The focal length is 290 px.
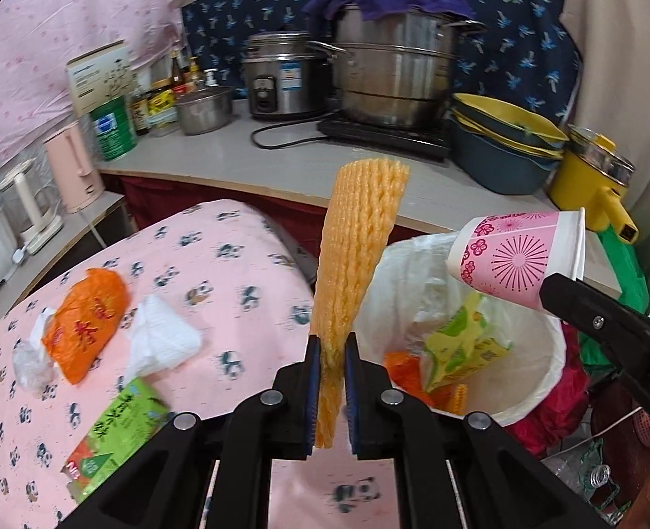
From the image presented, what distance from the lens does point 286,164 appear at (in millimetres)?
501

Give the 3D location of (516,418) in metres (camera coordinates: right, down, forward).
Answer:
(0.171, 0.138, 0.185)

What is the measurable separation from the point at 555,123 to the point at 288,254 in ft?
2.450

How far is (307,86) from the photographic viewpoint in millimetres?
645

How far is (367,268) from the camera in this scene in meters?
0.109

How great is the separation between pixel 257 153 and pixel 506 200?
495 millimetres

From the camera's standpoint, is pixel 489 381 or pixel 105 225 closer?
pixel 489 381

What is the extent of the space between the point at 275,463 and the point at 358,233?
0.199 metres

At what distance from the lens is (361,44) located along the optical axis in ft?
1.334

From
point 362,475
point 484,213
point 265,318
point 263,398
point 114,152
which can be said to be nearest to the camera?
point 263,398

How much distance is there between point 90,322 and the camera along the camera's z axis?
0.242 meters

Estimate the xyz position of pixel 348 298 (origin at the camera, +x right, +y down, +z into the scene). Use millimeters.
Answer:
(9, 13, 109)

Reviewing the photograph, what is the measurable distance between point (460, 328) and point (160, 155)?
2.518ft

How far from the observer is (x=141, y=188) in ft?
2.361

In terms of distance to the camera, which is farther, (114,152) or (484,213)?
(114,152)

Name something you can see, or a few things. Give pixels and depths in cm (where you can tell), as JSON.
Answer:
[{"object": "orange foam net", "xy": [354, 264]}, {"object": "lined bin", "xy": [534, 398], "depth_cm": 19.3}, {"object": "table", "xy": [247, 245], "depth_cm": 37.3}]

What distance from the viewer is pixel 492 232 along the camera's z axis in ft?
0.496

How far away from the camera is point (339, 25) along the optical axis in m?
0.406
